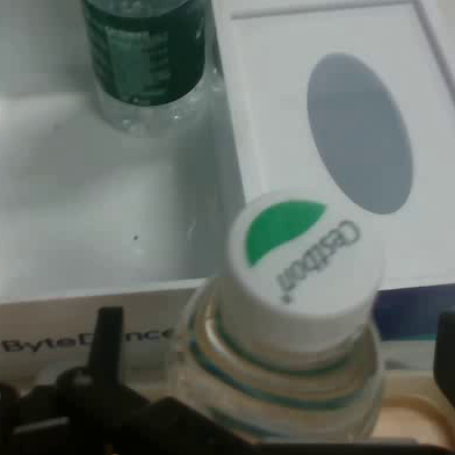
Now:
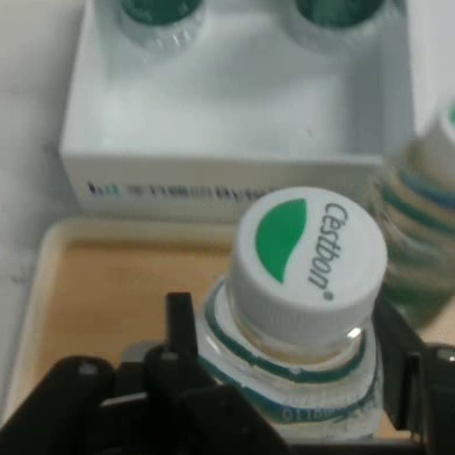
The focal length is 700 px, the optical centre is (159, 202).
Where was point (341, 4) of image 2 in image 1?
[147, 75]
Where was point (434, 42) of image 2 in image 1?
[262, 114]
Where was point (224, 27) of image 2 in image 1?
[20, 114]
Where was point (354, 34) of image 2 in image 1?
[178, 110]
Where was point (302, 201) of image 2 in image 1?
out of view
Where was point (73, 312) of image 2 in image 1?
out of view
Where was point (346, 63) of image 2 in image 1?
[172, 145]
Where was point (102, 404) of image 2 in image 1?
on the gripper
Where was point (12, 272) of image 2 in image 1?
out of view
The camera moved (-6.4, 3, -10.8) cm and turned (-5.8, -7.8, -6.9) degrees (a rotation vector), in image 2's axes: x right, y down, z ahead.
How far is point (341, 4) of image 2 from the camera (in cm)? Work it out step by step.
In image 1: (147, 75)
Lens distortion: small
Corrected for the turn = (147, 75) rotated by (5.8, 7.8, 6.9) degrees = (264, 4)
Shift in x = 264 - 341 = -77 px
Pixels from centre = 264 - 159 = 105 px
Depth = (focal length * move right - pixels from centre * move ahead) / shift = (700 * (-6.4) - 105 * (-10.8)) / (-77) = (-4480 - (-1134)) / (-77) = -3346 / (-77) = 43.5 cm
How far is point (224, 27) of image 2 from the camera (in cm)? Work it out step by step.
In image 1: (20, 114)
Lens distortion: small
Corrected for the turn = (20, 114) rotated by (5.8, 7.8, 6.9) degrees = (131, 32)
Shift in x = 131 - 224 = -93 px
Pixels from centre = 131 - 159 = -28 px
Depth = (focal length * move right - pixels from centre * move ahead) / shift = (700 * (-6.4) - (-28) * (-10.8)) / (-93) = (-4480 - 302.4) / (-93) = -4782.4 / (-93) = 51.4 cm
